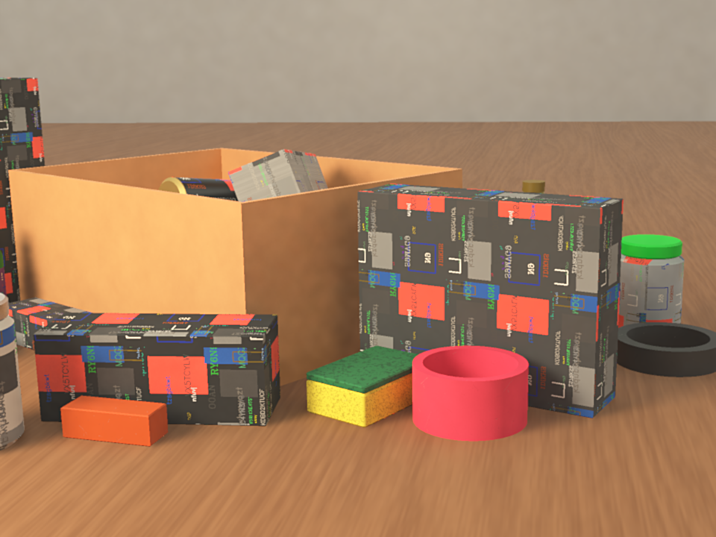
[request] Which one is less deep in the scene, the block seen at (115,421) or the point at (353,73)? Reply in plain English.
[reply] I'd say the block seen at (115,421).
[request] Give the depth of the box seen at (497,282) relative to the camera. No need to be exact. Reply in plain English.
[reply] I'd say 82 cm.
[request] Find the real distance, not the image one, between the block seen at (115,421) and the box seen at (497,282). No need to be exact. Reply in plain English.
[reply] Just about 33 cm.
